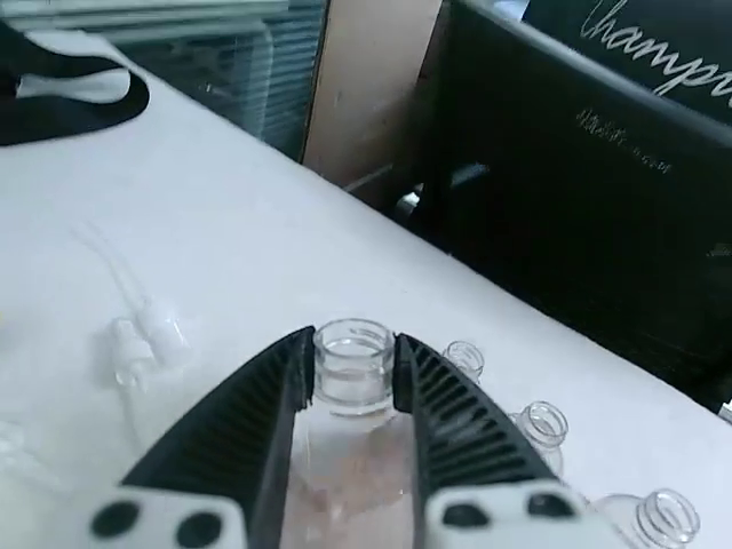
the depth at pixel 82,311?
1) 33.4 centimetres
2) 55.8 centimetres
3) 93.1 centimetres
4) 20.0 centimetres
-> 1
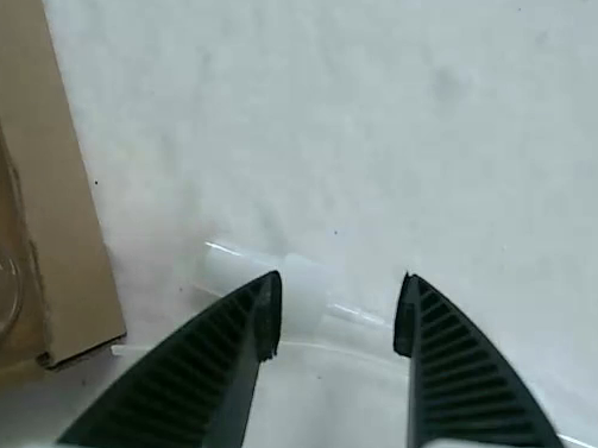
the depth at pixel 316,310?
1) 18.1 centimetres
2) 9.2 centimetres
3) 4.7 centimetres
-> 1
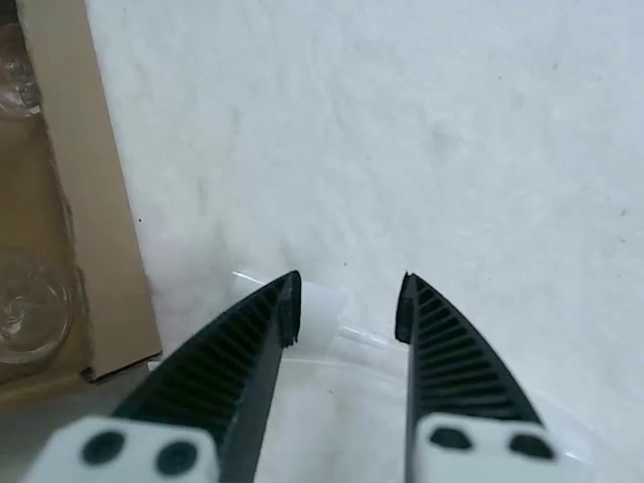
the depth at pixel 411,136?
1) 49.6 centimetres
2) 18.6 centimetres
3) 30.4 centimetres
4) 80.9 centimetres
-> 2
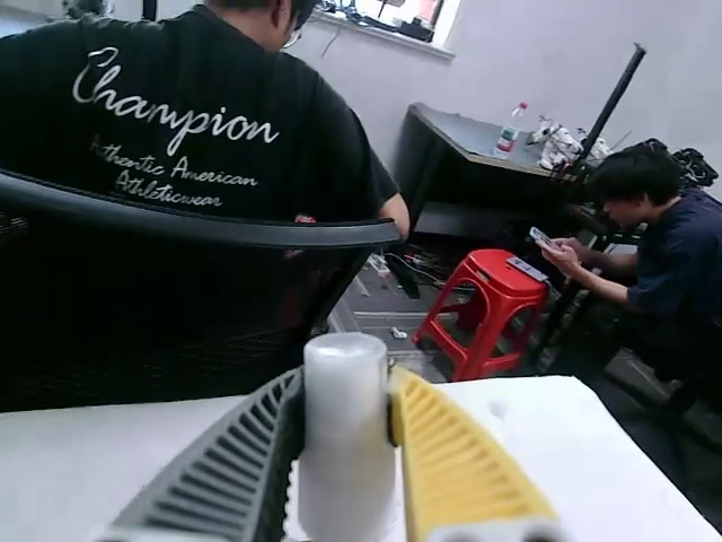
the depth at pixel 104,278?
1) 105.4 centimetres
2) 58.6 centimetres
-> 2
